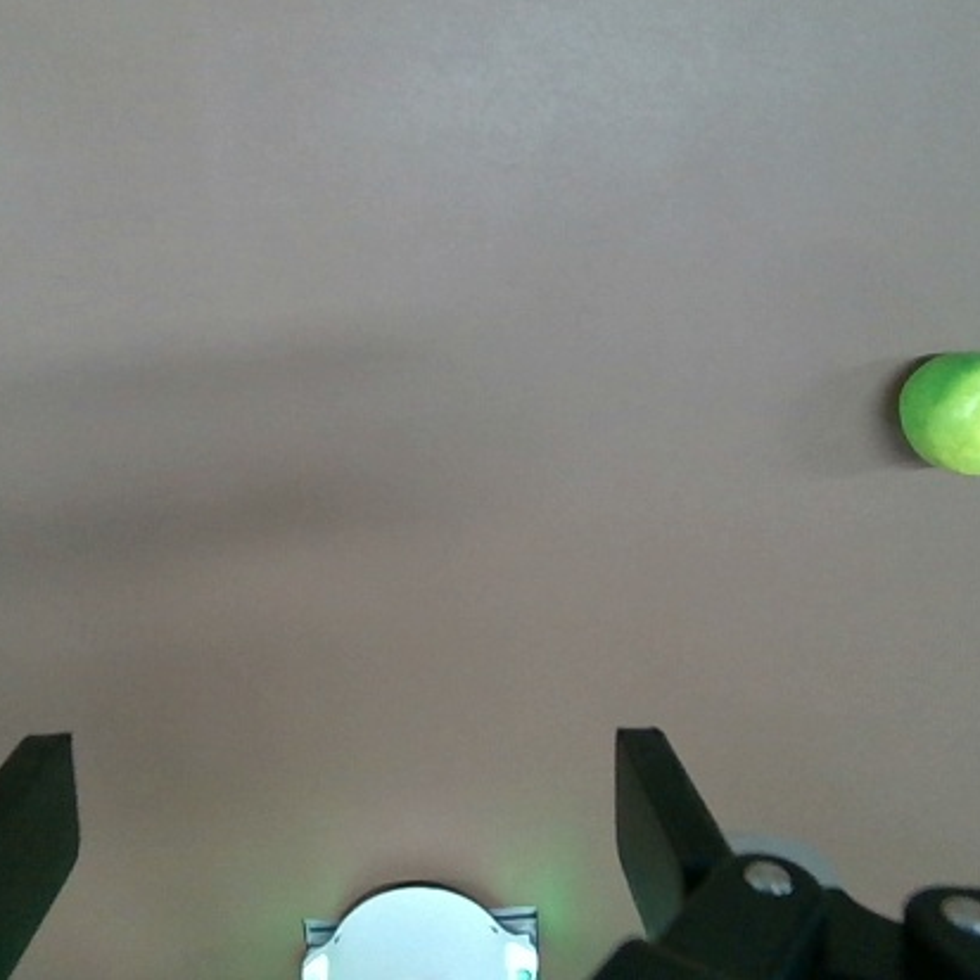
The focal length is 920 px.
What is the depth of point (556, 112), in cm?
58.6
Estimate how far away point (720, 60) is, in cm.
57.6
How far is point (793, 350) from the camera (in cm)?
61.9
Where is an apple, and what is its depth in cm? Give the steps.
Position in the image: (976, 411)
Edge pixels: (975, 352), (975, 475)
Size in pixels = 475 − 352 = 123 px
Actual size ≈ 7.9 cm
Depth = focal length × actual size / size in pixels = 920 × 7.9 / 123 = 59.1 cm
